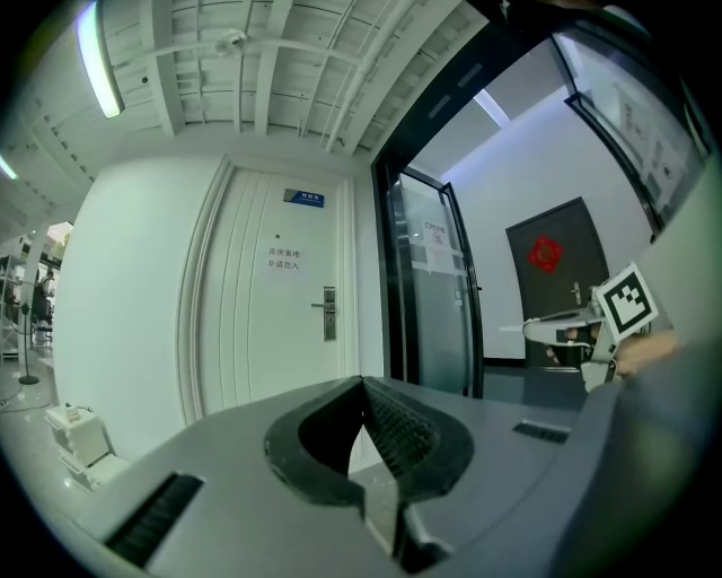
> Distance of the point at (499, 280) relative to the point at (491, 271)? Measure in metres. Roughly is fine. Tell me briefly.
Approximately 0.3 m.
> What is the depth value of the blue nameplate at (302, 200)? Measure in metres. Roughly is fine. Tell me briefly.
Roughly 1.2 m from the viewpoint.
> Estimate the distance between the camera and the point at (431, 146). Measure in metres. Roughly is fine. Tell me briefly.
Estimated at 3.7 m.
